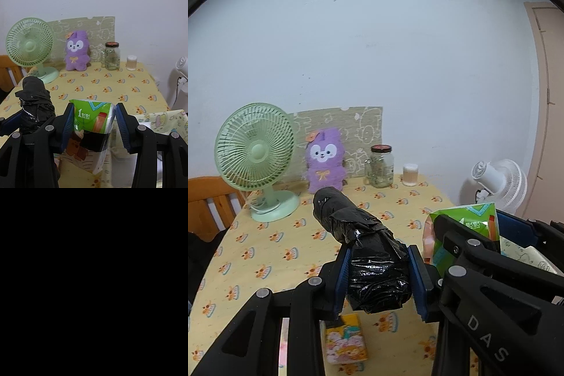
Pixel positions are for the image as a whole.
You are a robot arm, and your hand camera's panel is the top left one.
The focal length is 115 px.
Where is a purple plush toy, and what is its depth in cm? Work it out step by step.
Pixel: (77, 51)
Opposite edges: (65, 51), (88, 50)
Apparent span = sqrt((88 - 65)**2 + (51 - 50)**2) = 23 px
Real span ~ 12.2 cm
Distance = focal length * real span / apparent span = 115 * 12.2 / 23 = 61.0 cm
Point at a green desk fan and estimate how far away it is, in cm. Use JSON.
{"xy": [31, 48], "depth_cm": 39.2}
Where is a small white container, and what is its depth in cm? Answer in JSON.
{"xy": [131, 63], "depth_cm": 57.7}
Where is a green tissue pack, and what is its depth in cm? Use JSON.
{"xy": [92, 117], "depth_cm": 9.7}
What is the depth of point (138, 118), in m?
0.218
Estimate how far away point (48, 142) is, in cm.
6.1
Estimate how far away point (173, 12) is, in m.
0.504
